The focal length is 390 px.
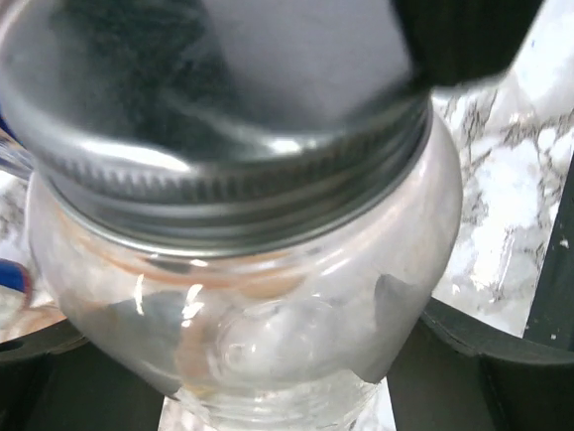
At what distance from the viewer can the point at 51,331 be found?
86 millimetres

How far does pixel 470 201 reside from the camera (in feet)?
0.805

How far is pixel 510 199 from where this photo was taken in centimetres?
24.2

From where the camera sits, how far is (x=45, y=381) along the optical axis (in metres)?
0.066

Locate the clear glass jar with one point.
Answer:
(273,331)

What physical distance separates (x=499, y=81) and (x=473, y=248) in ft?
0.383

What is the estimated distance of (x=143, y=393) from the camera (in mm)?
107

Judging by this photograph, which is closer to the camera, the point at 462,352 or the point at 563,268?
the point at 462,352

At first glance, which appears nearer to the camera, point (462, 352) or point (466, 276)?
point (462, 352)

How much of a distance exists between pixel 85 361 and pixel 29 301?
264 millimetres

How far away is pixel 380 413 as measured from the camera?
0.743 feet

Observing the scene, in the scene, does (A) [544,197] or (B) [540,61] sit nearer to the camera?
(A) [544,197]

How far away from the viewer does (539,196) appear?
23.9cm

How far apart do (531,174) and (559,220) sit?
33 millimetres

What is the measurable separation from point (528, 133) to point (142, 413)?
267 millimetres

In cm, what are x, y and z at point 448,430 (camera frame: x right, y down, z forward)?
(3.3, 4.4, 7.6)

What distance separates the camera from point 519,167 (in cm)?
24.5

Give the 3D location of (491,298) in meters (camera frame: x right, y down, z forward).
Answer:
(0.124, 0.050, 0.230)
